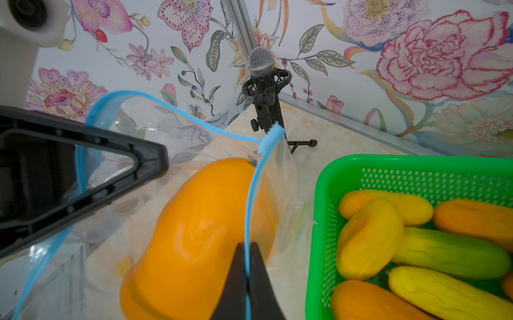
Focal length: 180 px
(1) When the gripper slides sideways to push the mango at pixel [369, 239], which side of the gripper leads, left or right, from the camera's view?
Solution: right
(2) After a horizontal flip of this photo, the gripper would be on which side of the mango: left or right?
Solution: right
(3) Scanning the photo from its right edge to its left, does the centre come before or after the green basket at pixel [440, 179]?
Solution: after
